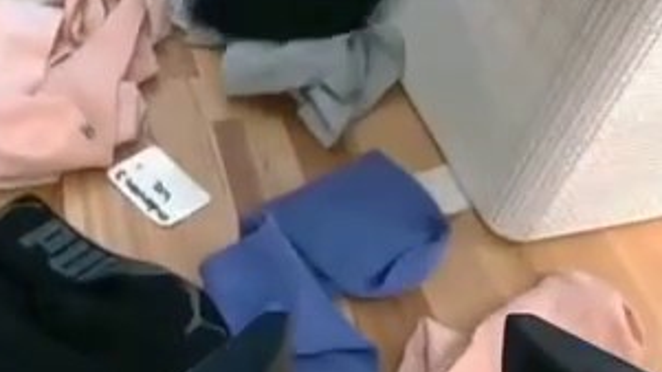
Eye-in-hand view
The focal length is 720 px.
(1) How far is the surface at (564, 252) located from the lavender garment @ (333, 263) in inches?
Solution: 5.8 inches
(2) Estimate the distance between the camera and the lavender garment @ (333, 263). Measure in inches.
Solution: 14.7 inches
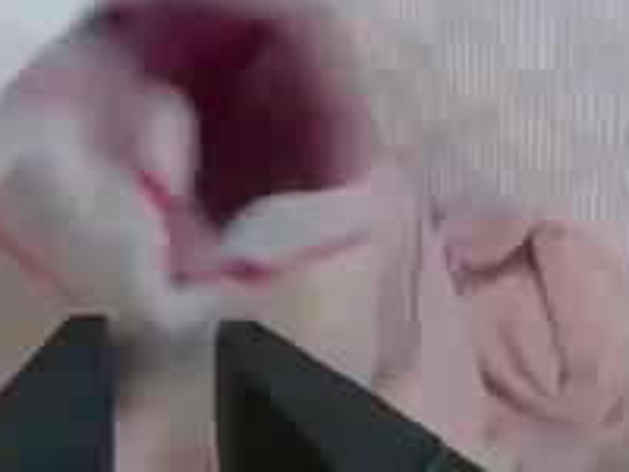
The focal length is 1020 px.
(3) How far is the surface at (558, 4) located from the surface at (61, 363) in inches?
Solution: 7.8 inches
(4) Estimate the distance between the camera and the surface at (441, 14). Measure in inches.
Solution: 11.0 inches
